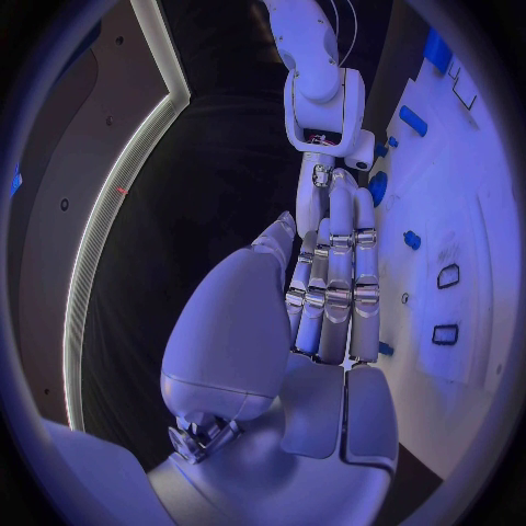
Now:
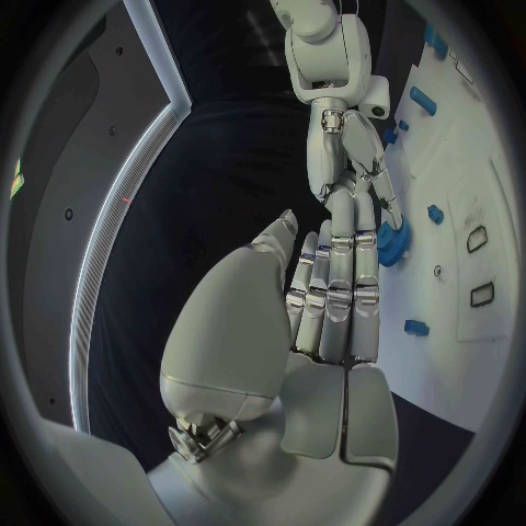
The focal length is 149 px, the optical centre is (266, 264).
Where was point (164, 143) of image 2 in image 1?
[162, 133]
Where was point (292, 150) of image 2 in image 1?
[287, 149]
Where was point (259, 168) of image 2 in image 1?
[254, 164]
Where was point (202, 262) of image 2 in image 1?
[195, 256]
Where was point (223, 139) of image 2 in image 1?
[220, 133]
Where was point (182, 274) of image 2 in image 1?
[175, 267]
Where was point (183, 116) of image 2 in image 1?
[181, 107]
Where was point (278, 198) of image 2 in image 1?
[272, 197]
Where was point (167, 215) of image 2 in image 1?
[162, 207]
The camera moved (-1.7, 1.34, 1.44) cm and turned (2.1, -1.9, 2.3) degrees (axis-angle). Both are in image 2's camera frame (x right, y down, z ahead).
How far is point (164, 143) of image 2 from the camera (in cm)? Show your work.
In image 1: (162, 133)
Lens distortion: too large to triangulate
Depth ≈ 94.6 cm
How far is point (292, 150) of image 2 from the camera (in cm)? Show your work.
In image 1: (287, 149)
Lens distortion: too large to triangulate
Depth ≈ 66.8 cm
